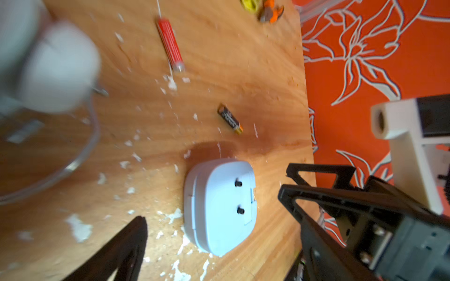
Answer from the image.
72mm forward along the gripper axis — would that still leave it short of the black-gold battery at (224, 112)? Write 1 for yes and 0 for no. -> 1
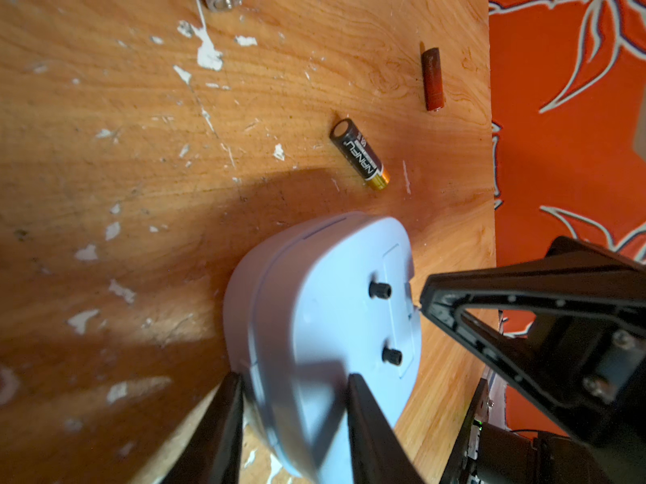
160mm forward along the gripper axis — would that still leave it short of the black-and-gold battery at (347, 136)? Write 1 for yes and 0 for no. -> 0
